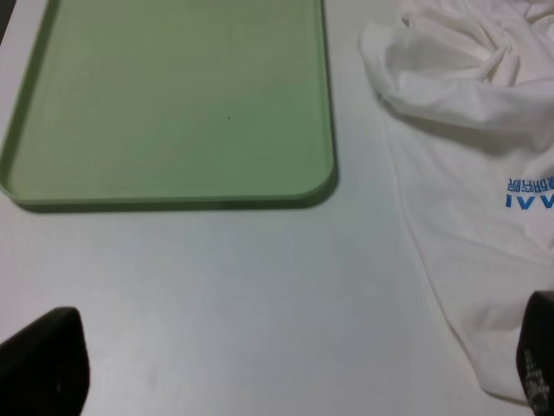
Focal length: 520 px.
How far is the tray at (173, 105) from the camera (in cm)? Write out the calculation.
True span ≈ 26.8 cm
Edge pixels: (14, 106), (330, 106)
Span in pixels = 330 − 14 = 316 px
Depth = focal length × true span ÷ span in pixels = 520 × 26.8 ÷ 316 = 44.1 cm
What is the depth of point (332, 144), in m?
0.436
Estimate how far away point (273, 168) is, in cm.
41.8
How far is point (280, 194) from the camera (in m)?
0.398
